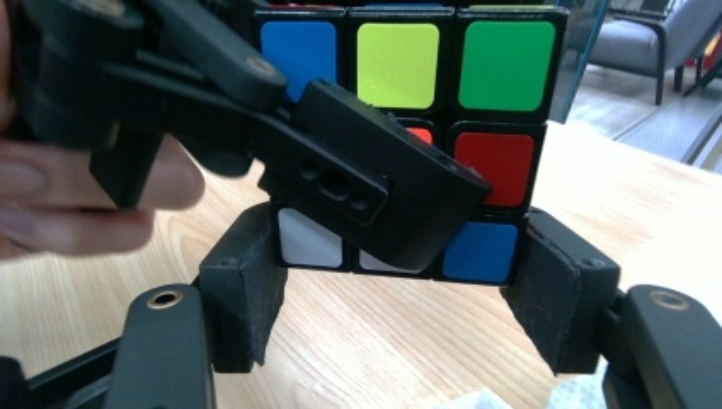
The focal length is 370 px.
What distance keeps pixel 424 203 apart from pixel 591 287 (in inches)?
1.32

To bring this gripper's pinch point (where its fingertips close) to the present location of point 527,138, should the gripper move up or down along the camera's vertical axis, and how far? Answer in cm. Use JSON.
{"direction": "up", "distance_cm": 1.8}

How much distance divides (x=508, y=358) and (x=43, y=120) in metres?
0.22

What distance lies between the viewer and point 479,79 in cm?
6.3

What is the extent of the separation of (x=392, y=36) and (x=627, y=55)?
10.571 feet

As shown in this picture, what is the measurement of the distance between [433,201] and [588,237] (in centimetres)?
28.4

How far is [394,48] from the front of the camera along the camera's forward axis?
2.44 inches

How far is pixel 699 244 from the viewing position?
291 millimetres

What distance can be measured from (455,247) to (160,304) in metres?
0.06

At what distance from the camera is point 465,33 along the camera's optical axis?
0.197 ft

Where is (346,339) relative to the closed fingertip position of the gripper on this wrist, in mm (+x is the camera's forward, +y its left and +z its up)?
(96, 16, -70)

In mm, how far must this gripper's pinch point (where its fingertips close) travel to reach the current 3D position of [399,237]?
44

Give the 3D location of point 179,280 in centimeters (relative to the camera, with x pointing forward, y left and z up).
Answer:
(23.9, 11.7, -4.9)

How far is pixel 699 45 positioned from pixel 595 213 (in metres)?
3.26

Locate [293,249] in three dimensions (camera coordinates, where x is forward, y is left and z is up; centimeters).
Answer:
(8.3, 1.5, -1.0)

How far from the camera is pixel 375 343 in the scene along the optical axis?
0.21 metres

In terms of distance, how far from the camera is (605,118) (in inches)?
92.13

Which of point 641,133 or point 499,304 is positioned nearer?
point 499,304

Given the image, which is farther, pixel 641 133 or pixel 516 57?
pixel 641 133

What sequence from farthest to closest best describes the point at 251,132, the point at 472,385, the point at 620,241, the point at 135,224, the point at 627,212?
the point at 627,212 → the point at 620,241 → the point at 472,385 → the point at 135,224 → the point at 251,132

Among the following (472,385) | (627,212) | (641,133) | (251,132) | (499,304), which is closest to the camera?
(251,132)

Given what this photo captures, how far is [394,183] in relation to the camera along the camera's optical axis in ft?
0.21

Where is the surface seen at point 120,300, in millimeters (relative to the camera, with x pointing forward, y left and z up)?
(223, 146, -59)

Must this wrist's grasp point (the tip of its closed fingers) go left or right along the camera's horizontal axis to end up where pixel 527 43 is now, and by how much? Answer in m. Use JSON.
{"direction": "right", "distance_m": 0.019}

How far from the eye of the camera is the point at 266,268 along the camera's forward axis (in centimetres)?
7.8

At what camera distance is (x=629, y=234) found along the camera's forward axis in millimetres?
298

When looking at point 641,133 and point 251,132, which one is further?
point 641,133
